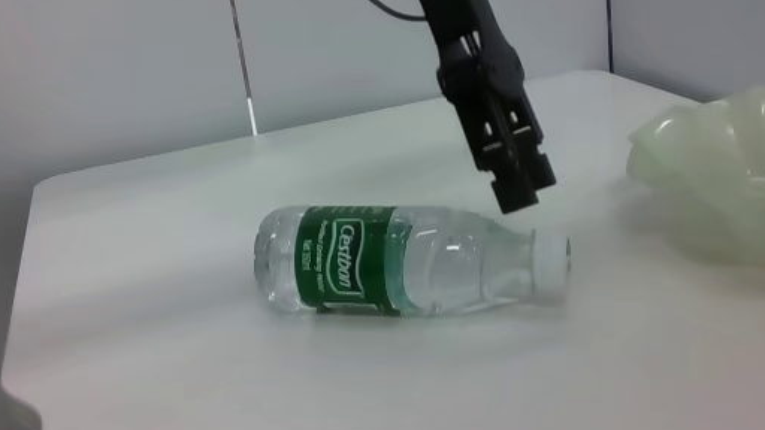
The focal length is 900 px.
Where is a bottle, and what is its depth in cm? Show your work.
Location: (386, 260)
Endpoints: (254, 261), (568, 261)
Apparent size = 568 − 254 = 314 px
Actual size ≈ 18.0 cm
Depth = focal length × actual size ÷ apparent size = 900 × 18.0 ÷ 314 = 51.6 cm
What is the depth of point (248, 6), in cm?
90.4
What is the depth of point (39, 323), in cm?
56.6
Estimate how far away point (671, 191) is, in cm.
52.0
